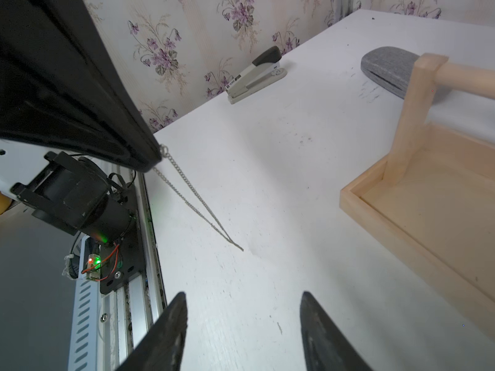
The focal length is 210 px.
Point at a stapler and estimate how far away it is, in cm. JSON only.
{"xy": [262, 72], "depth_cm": 48.7}
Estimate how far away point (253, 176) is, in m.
0.354
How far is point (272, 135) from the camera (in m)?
0.399
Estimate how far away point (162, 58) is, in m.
0.528
